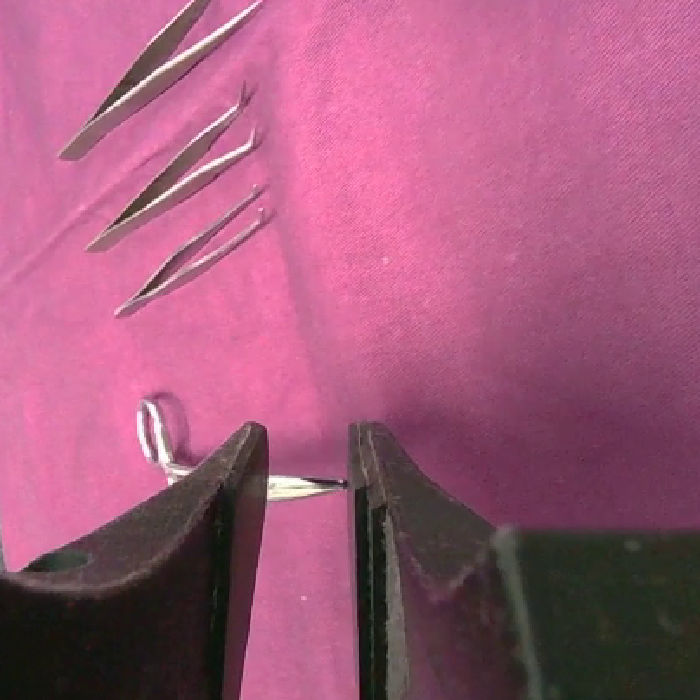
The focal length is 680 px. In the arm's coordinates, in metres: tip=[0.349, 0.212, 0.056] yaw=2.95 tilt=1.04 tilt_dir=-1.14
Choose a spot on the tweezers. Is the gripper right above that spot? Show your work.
Tweezers: at (158, 68)
Going straight down, the gripper lands at: (406, 411)
Error right in the picture ~ -0.107 m
Error up in the picture ~ 0.108 m
Picture right, in the arm's axes = (cos(yaw), sin(yaw)) = (cos(2.95), sin(2.95)) = (-0.982, 0.190)
Picture up, in the arm's axes = (-sin(yaw), cos(yaw)) = (-0.190, -0.982)
Move = error right * picture right + error up * picture up = -0.107 * (-0.982, 0.190) + 0.108 * (-0.190, -0.982) = (0.085, -0.126) m
New position = tip + move = (0.349, 0.212) + (0.085, -0.126) = (0.434, 0.086) m
Length of the move = sqrt(0.085**2 + (-0.126)**2) = 0.152 m
Lined up (within 0.02 m)? 0.152 >= 0.02, so no
